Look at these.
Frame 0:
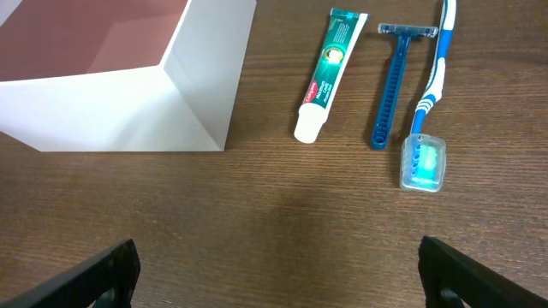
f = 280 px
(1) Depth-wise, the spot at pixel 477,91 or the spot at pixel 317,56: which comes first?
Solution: Looks like the spot at pixel 477,91.
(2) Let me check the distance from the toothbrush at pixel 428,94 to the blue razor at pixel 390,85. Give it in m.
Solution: About 0.027 m, straight-line.
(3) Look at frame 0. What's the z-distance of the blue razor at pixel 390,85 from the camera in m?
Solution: 0.211 m from the camera.
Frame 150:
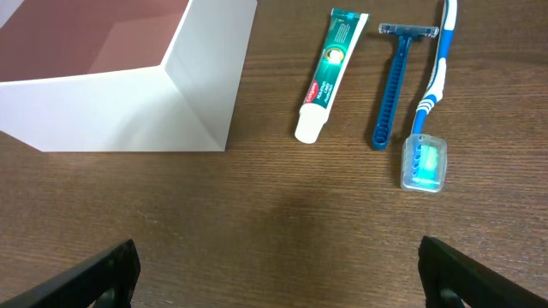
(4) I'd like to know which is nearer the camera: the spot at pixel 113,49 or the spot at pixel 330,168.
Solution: Closer: the spot at pixel 330,168
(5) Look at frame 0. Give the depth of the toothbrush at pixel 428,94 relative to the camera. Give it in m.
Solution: The toothbrush at pixel 428,94 sits about 0.197 m away.
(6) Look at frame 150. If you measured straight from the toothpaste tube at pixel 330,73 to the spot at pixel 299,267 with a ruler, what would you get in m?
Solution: The distance is about 0.142 m.
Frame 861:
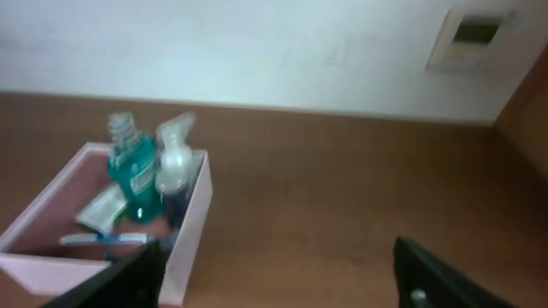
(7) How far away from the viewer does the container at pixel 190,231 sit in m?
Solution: That's 0.360 m.
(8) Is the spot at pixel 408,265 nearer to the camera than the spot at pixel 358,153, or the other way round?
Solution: The spot at pixel 408,265 is nearer.
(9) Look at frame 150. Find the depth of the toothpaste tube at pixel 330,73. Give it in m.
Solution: Its depth is about 0.215 m.
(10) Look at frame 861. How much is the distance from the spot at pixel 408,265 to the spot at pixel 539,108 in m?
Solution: About 0.759 m.
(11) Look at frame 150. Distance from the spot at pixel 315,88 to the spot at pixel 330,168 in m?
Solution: Just about 0.060 m.
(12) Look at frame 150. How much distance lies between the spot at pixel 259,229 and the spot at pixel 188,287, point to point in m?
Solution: It comes to 0.059 m.
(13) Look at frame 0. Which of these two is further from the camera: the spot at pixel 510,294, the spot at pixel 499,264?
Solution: The spot at pixel 499,264 is farther.
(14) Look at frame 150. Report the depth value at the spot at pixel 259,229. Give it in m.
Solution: I'd say 0.188 m.
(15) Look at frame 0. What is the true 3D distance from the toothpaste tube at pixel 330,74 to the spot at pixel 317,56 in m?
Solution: They're about 0.046 m apart.
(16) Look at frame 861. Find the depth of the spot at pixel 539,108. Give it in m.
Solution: Roughly 0.600 m.
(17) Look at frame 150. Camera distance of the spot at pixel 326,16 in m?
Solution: Approximately 0.276 m.
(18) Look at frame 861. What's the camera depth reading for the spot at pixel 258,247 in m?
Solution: 0.412 m or so.
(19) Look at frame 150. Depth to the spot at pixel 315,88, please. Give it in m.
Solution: 0.208 m.
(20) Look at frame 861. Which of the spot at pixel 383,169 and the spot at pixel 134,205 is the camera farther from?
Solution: It would be the spot at pixel 383,169.
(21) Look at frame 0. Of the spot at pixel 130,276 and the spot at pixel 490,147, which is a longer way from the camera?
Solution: The spot at pixel 490,147, by depth.
